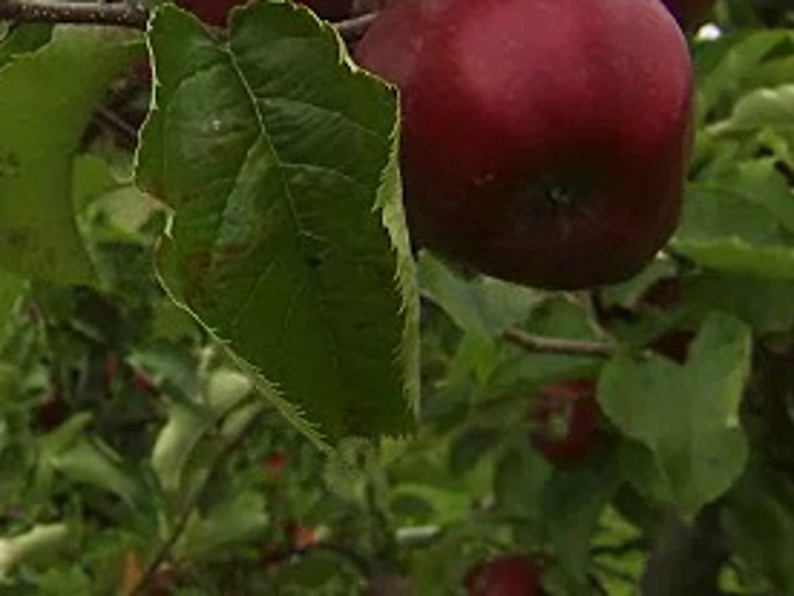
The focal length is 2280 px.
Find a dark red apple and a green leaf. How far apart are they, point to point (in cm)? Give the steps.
Dark red apple: pixel (536, 113), depth ≈ 46.3 cm
Green leaf: pixel (286, 211), depth ≈ 44.2 cm
Offset in the image plane ≈ 5.6 cm
Depth offset = 46.3 − 44.2 = 2.1 cm
Distance = √(offset in the image plane² + depth offset²) = √(5.6² + 2.1²) = 6.0 cm
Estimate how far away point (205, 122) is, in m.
0.450
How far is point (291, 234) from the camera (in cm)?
43.9
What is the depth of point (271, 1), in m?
0.451
